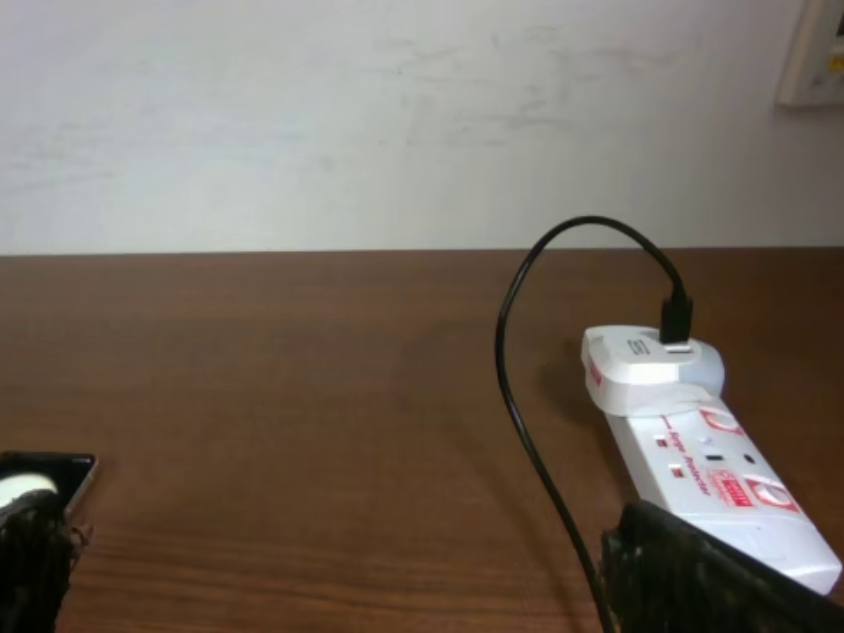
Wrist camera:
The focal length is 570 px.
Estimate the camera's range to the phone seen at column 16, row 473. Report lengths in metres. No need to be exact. About 0.35m
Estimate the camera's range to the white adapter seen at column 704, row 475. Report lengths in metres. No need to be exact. About 0.29m
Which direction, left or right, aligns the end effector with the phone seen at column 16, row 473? Left
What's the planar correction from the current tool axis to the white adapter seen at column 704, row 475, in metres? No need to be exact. 0.18m right, 0.12m down
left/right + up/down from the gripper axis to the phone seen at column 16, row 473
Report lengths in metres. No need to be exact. 0.21m left, 0.17m down
